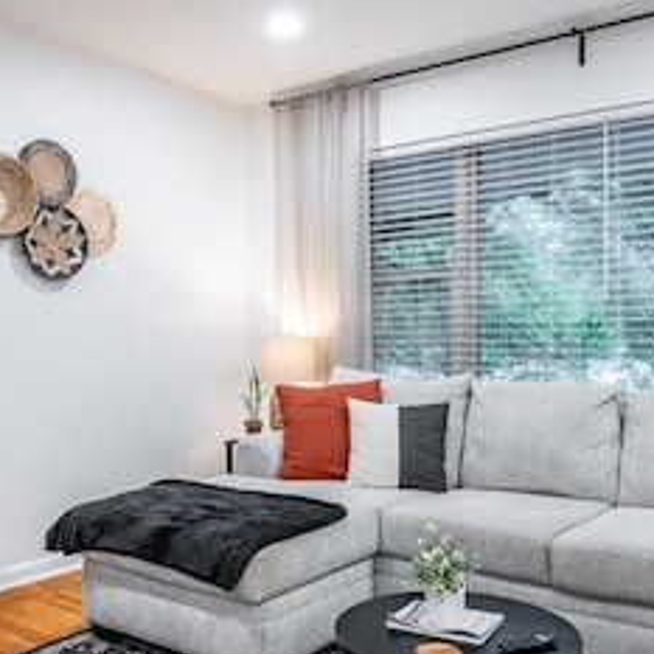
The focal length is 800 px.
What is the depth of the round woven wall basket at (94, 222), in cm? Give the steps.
Edge pixels: (84, 186), (111, 251)
Physical size ≈ 35.1 cm
Size in the image = √((111 − 84)² + (251 − 186)²) = 70 px
Distance = focal length × physical size ÷ size in the image = 800 × 35.1 ÷ 70 = 401.1 cm
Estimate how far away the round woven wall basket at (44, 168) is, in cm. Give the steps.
Edge pixels: (35, 138), (64, 205)
Physical size ≈ 34.3 cm
Size in the image = √((64 − 35)² + (205 − 138)²) = 73 px
Distance = focal length × physical size ÷ size in the image = 800 × 34.3 ÷ 73 = 375.9 cm
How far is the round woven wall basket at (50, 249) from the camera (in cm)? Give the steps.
Edge pixels: (55, 207), (55, 282)
Physical size ≈ 35.6 cm
Size in the image = 282 − 207 = 75 px
Distance = focal length × physical size ÷ size in the image = 800 × 35.6 ÷ 75 = 379.7 cm
